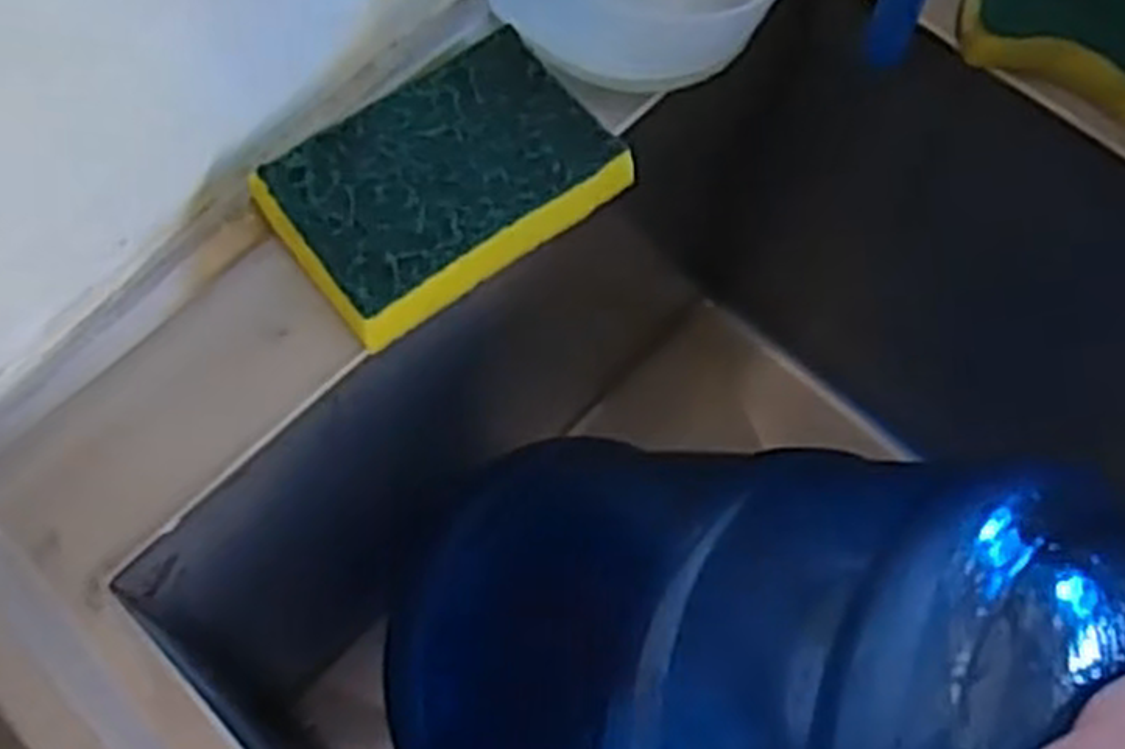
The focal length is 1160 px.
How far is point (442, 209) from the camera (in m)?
0.51
